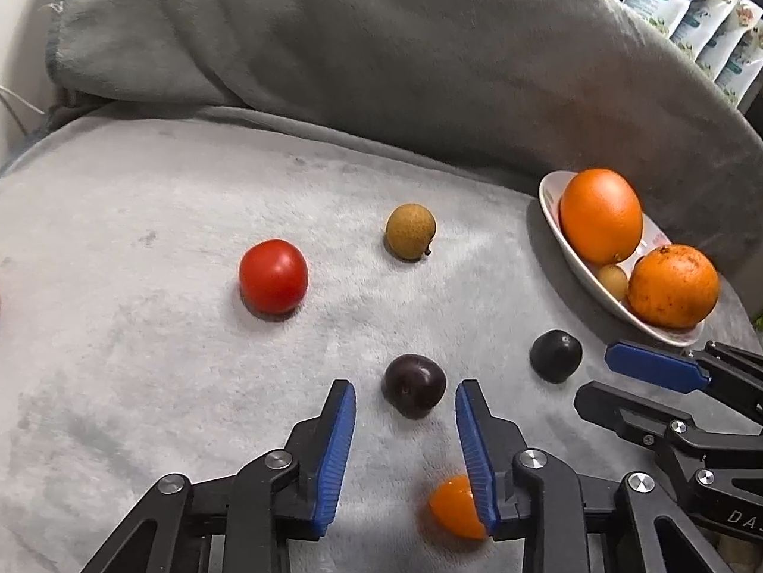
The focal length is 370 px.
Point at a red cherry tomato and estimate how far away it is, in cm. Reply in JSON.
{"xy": [272, 272], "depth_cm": 14.6}
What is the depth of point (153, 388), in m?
0.117
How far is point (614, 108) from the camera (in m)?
0.234
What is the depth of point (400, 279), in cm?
19.3
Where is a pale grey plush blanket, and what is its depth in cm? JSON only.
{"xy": [123, 366], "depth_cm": 11.6}
